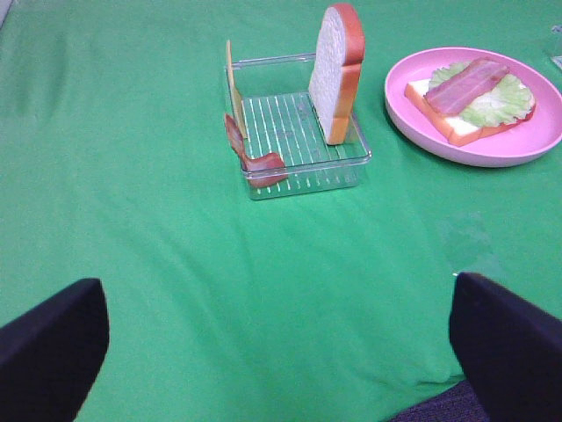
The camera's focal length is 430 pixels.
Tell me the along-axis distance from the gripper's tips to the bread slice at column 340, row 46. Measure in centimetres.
The bread slice at column 340, row 46 is 36.5 centimetres ahead.
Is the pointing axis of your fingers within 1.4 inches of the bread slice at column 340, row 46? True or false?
False.
